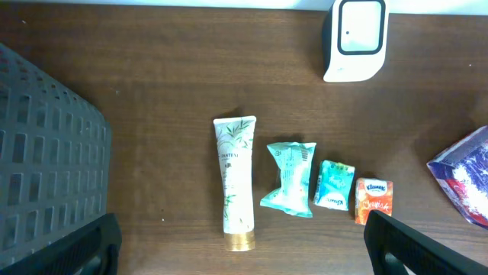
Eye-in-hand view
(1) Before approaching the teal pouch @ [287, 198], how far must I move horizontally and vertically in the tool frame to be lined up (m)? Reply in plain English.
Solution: The in-plane displacement from the gripper axis to the teal pouch @ [287, 198] amounts to 0.066 m to the right and 0.181 m down.
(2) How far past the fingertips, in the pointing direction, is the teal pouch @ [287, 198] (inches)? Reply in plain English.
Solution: Ignoring sideways offset, the teal pouch @ [287, 198] is ahead of the fingertips along the gripper's pointing direction by 9.2 in.
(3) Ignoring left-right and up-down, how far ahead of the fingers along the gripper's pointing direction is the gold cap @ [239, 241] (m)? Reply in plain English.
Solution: The axial distance from the jaws to the gold cap @ [239, 241] is 0.199 m.
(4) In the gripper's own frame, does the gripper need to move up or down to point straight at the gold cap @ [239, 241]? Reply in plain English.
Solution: In the gripper frame, the vertical direction toward the gold cap @ [239, 241] is down.
